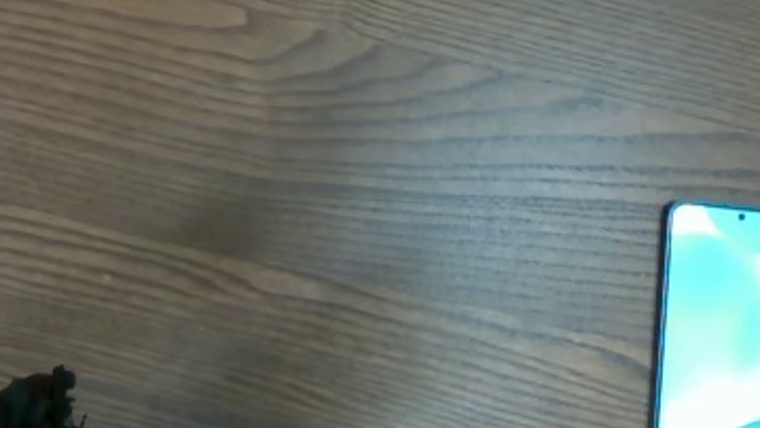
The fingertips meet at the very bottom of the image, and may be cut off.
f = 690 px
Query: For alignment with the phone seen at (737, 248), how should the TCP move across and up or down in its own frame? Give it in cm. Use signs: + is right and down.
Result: 16.8, 11.3
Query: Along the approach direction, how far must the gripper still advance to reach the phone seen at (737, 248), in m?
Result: 0.222
